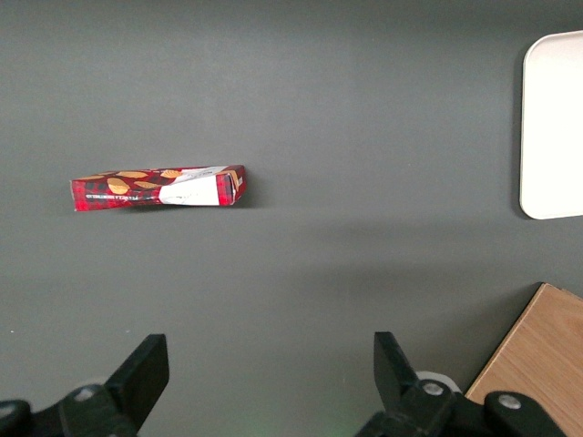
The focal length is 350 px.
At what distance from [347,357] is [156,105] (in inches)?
20.50

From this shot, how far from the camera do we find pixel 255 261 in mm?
583

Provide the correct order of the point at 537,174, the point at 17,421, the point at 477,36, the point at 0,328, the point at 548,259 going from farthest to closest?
the point at 0,328 > the point at 548,259 > the point at 537,174 > the point at 477,36 > the point at 17,421

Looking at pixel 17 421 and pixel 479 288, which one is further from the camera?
pixel 479 288

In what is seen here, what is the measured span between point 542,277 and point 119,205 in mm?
658

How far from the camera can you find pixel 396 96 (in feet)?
1.701

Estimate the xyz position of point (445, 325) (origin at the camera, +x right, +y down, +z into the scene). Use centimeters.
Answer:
(26.1, 17.6, 60.4)

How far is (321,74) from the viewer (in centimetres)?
51.3

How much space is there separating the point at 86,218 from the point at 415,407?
606 mm

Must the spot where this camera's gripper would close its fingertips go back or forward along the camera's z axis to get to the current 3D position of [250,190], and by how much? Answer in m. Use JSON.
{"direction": "forward", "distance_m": 0.392}

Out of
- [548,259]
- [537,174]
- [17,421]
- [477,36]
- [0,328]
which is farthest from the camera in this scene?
[0,328]

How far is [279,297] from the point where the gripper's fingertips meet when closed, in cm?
44.1

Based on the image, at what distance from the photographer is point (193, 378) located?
63.9 cm

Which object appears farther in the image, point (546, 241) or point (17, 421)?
point (546, 241)

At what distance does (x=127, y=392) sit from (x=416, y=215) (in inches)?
20.26

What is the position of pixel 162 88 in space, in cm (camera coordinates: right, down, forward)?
(-19.5, -20.0, 52.1)

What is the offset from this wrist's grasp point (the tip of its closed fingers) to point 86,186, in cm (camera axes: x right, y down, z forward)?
(-25.7, -10.0, 29.1)

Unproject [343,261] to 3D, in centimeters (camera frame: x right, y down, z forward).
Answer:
(8.1, 6.3, 58.0)

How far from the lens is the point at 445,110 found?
522 millimetres

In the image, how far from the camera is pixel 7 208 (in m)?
0.570

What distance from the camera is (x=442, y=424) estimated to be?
91 mm

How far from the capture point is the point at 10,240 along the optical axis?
1.911ft

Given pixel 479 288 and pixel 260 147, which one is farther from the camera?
pixel 479 288

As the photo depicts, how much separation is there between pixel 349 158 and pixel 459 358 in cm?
40.3

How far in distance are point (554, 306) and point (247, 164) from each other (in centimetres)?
52.1

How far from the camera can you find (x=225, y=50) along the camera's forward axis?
1.666 feet

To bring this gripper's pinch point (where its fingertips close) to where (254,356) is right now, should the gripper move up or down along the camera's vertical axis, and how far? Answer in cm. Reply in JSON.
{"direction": "down", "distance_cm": 18.4}
